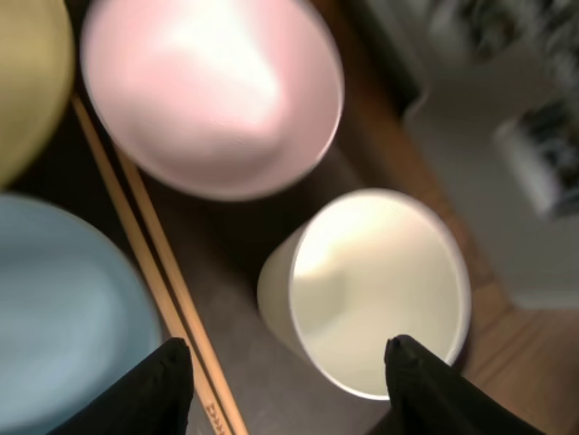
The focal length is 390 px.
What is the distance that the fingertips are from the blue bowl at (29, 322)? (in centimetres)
About 14.4 centimeters.
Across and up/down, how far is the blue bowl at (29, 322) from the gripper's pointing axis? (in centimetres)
Left: 11.7 centimeters, down: 4.9 centimeters.
